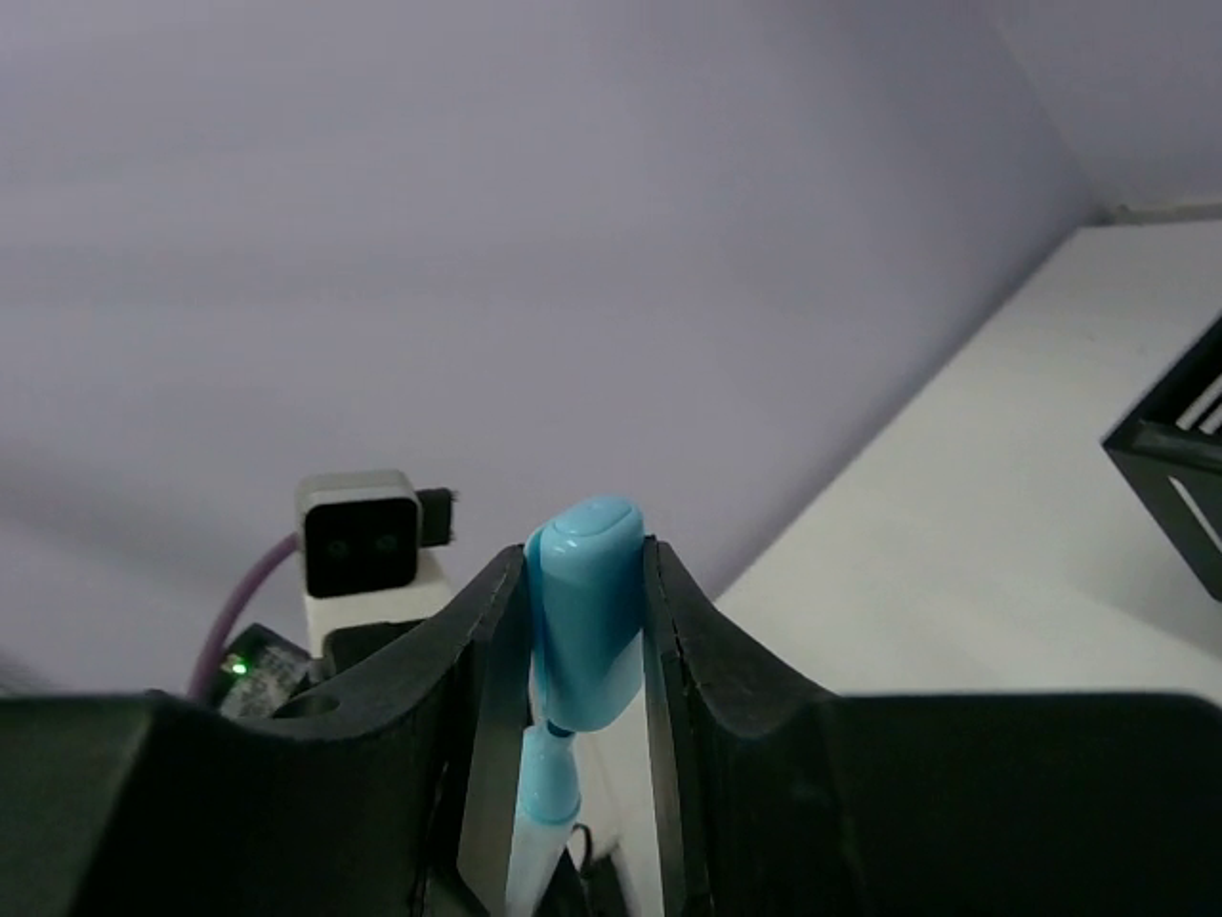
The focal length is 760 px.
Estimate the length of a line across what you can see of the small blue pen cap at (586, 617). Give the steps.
Physical size ≈ 4.6 cm
Edges: (586, 501), (586, 730)
Size in the image = 730 − 501 = 229 px
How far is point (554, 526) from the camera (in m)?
0.14
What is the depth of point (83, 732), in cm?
3.4
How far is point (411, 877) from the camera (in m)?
0.07
